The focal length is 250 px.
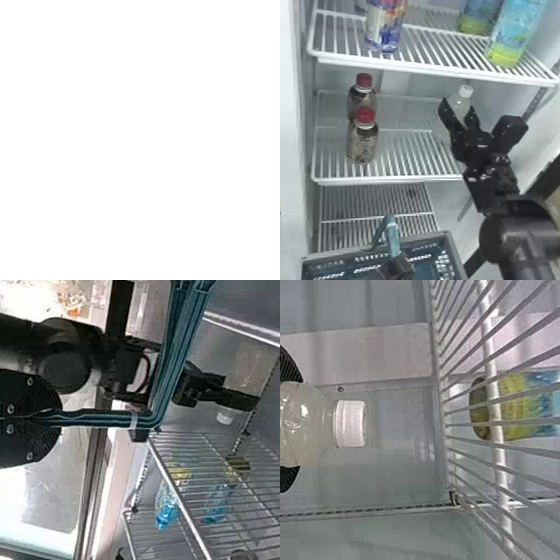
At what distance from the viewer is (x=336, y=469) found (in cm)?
38.8

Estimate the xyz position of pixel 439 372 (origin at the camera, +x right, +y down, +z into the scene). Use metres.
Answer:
(0.026, -0.069, 0.377)

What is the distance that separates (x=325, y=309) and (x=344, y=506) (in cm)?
31.5

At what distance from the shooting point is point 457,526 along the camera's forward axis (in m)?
0.300

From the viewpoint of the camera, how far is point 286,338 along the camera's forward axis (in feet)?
1.184

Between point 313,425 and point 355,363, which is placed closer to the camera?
point 313,425

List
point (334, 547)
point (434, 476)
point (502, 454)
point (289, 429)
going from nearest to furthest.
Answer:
point (289, 429) → point (502, 454) → point (334, 547) → point (434, 476)

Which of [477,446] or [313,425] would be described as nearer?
[313,425]

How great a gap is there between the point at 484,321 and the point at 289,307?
1.075 feet

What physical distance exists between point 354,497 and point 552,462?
317 millimetres

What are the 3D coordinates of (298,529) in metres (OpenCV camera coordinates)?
(-0.154, 0.138, 0.300)

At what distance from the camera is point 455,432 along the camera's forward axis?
15.83 inches

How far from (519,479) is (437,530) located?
192 mm

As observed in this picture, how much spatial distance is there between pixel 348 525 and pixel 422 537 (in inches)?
3.98

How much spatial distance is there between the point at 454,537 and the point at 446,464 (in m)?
0.118

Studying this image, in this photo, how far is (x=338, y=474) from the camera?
1.274 feet

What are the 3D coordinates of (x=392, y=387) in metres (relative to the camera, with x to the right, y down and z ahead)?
(-0.045, -0.051, 0.400)

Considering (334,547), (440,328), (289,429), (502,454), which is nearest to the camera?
(289,429)

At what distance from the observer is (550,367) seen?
41.6 centimetres

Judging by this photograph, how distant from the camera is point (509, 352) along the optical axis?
0.403 metres

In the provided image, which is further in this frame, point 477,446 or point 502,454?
point 477,446

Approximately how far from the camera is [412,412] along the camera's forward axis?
408 mm

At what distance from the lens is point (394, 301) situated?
0.406 meters
